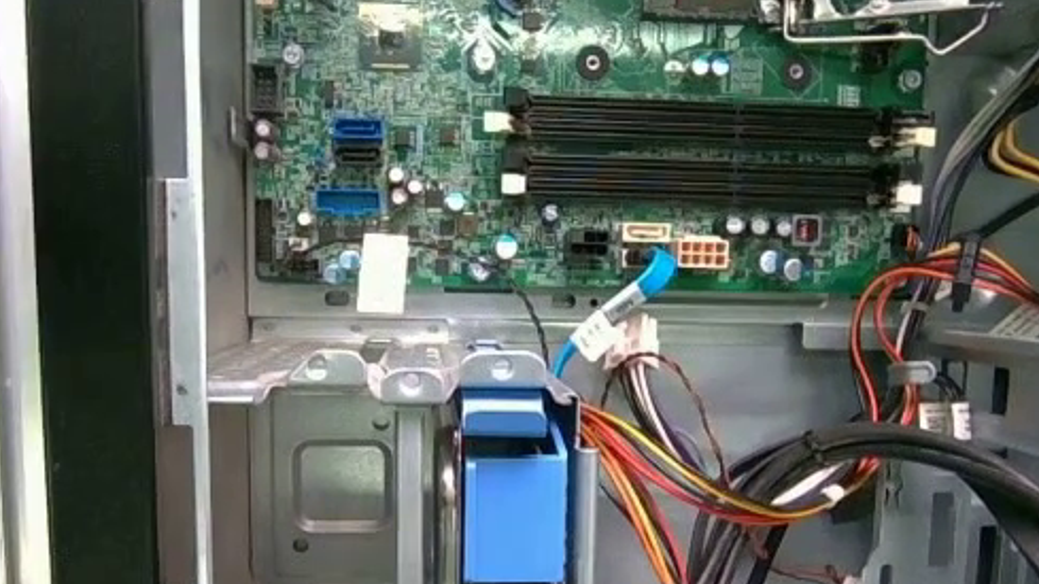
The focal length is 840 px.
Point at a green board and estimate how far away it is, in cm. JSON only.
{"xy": [460, 52], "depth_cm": 29.3}
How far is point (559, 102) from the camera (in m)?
0.293
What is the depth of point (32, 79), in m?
0.138
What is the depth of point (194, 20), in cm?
14.5
